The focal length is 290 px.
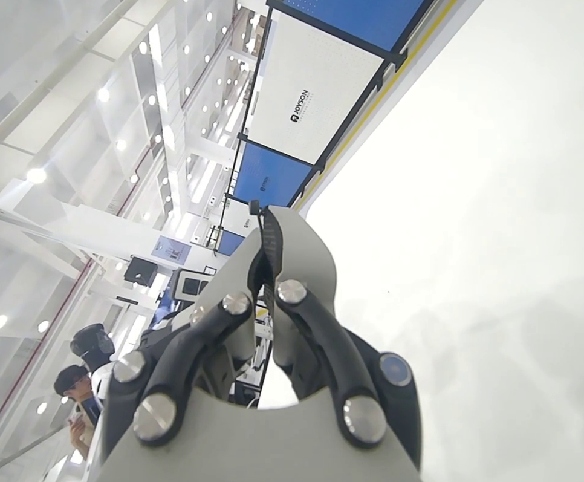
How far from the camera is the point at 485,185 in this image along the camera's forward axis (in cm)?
22.2

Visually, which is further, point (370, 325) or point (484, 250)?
point (370, 325)

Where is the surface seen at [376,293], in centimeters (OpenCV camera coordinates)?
(9.2, 5.5, 31.0)

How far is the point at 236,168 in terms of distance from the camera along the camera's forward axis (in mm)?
3637

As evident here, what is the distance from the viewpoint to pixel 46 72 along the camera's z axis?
16.198 feet

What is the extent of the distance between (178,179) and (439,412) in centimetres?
789.2

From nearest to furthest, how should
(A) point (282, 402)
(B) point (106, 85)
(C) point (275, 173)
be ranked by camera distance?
(A) point (282, 402) → (C) point (275, 173) → (B) point (106, 85)

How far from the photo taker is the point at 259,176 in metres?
3.618

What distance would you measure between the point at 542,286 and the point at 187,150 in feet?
26.540

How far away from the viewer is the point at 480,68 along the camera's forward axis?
0.274 m

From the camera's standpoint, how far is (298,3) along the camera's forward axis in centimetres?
189.4

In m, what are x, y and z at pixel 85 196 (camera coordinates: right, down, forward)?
(-4.915, -1.085, 6.005)

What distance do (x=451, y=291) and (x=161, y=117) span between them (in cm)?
827.6

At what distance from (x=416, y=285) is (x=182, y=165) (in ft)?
26.074

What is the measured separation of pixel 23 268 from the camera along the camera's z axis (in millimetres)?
5291

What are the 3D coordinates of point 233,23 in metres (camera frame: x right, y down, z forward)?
(-1.738, -6.502, 7.721)

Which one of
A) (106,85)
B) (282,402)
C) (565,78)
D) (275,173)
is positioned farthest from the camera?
(106,85)

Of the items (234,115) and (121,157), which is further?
(234,115)

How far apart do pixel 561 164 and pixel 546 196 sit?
2.1 cm

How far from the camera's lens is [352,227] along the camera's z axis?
0.427m

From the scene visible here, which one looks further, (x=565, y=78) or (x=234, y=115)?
(x=234, y=115)

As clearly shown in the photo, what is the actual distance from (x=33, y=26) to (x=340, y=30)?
6243 mm

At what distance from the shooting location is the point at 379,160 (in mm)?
419
